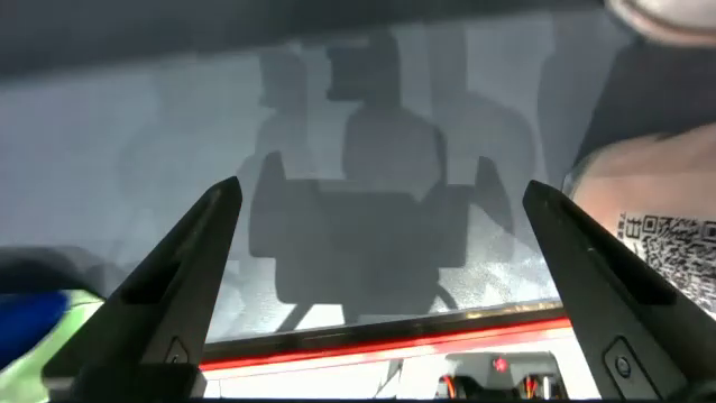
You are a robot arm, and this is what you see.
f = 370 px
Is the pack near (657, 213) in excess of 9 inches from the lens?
Nope.

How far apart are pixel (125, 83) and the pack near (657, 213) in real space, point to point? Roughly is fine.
~9 inches.

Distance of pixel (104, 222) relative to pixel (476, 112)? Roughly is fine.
~7 inches.

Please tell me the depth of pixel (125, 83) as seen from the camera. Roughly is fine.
~7 inches.

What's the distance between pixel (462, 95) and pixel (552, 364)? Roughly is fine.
~5 inches.

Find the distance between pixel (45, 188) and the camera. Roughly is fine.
~7 inches.

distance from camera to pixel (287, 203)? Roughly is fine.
~7 inches.

